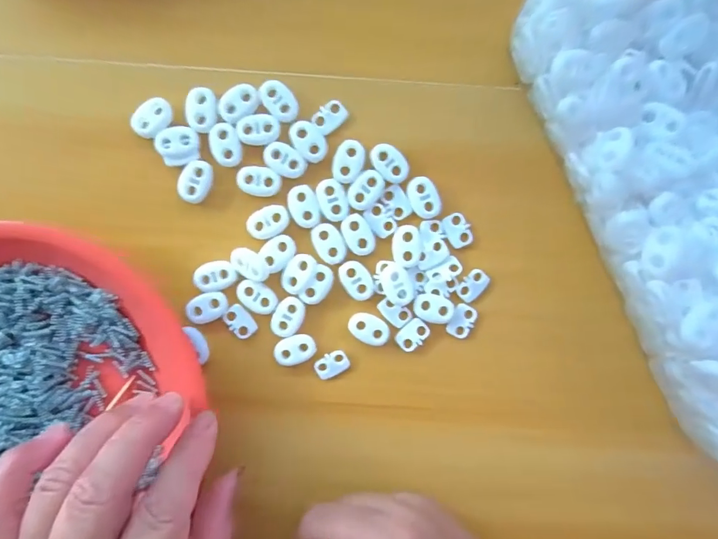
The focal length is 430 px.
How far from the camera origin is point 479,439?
0.25 metres

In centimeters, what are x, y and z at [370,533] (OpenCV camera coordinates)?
(0.5, 12.0, 19.6)

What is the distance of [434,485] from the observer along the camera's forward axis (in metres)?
0.25

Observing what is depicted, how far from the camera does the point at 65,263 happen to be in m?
0.22

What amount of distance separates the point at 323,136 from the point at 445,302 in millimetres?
109

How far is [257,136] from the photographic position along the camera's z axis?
222mm

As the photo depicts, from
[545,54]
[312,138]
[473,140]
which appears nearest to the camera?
[545,54]

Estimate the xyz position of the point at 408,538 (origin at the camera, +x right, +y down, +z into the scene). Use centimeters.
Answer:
(2.2, 12.1, 19.4)

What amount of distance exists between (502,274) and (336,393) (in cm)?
11.5

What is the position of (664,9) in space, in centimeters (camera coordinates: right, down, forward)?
(14.1, -12.0, 19.9)

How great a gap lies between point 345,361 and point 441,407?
0.203 ft

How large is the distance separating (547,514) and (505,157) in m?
0.20

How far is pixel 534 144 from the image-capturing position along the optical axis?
0.785 feet

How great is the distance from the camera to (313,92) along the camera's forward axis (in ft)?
0.78

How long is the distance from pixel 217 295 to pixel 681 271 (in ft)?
0.72

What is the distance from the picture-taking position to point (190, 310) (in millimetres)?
230

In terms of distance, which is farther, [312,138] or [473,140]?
[473,140]

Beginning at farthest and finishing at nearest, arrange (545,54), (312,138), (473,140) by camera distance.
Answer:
(473,140), (312,138), (545,54)

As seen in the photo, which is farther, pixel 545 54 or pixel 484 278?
pixel 484 278

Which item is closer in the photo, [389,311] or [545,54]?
[545,54]

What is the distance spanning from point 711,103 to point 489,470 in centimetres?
22.4

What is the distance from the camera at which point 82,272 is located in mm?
217

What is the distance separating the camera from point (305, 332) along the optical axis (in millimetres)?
234
